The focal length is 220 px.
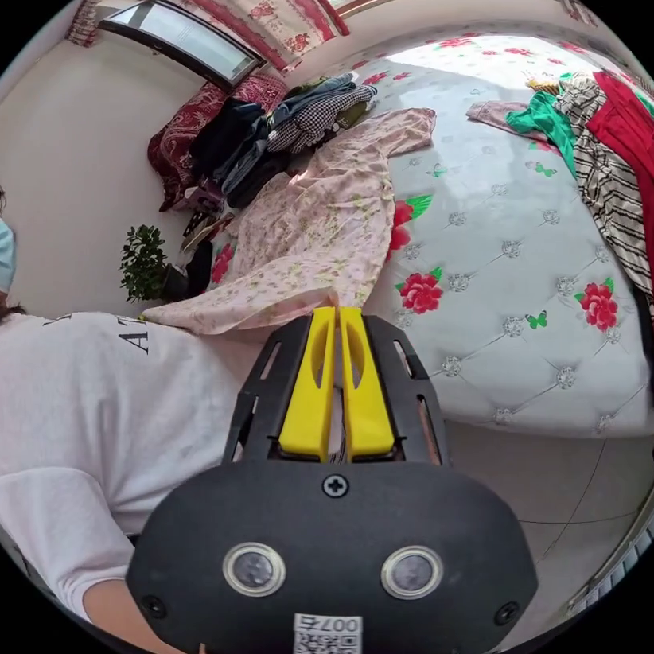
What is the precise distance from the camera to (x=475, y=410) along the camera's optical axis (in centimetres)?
29.8

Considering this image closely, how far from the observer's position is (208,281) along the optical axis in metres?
1.022

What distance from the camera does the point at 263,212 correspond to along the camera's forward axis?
0.840 metres

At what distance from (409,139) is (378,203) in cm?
25.8

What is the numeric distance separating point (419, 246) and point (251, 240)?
2.254 feet

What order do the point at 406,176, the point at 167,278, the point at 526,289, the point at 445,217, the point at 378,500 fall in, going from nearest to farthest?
the point at 378,500
the point at 526,289
the point at 445,217
the point at 406,176
the point at 167,278

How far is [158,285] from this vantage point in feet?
3.352

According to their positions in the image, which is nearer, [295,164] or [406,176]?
[406,176]

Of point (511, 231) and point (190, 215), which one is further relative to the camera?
point (190, 215)

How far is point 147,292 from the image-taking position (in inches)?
40.12

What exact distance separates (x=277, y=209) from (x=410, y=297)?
0.651m

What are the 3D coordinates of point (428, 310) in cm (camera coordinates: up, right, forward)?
(2.8, 18.0, 37.1)

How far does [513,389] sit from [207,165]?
128.4cm

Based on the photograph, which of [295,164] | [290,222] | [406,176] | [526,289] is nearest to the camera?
[526,289]

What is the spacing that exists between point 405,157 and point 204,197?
4.279 ft

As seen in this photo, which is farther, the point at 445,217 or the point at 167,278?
the point at 167,278

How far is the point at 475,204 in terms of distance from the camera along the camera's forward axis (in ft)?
1.140

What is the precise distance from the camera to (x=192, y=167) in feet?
2.530

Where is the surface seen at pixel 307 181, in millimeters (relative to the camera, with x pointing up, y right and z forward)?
(515, -70, 691)

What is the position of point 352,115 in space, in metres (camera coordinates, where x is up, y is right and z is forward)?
(0.804, 0.098, 0.615)

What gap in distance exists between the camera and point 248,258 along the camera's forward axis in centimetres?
80.8

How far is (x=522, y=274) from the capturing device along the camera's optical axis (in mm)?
282

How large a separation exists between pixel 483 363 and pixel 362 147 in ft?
2.358
